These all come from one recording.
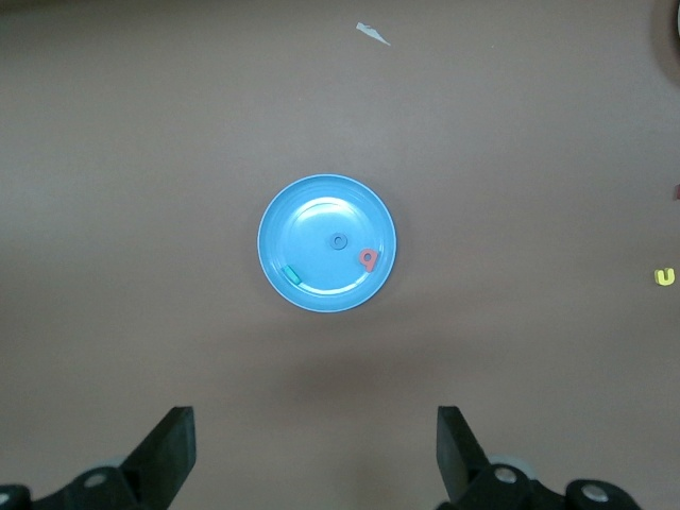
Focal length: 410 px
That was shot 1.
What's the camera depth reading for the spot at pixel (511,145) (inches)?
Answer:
approx. 23.2 inches
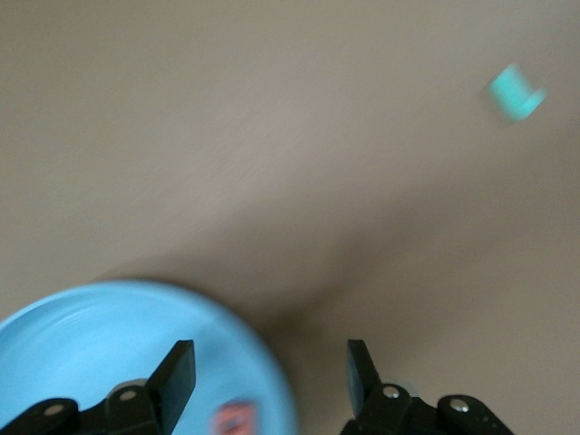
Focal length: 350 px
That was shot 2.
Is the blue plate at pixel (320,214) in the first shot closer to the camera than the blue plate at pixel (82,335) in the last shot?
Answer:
nope
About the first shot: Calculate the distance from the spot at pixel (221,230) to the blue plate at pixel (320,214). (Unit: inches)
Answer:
approx. 5.9 inches
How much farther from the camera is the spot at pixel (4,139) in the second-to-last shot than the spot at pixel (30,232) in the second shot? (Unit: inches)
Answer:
15.3 inches
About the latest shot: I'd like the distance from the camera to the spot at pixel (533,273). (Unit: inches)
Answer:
approx. 9.5 inches
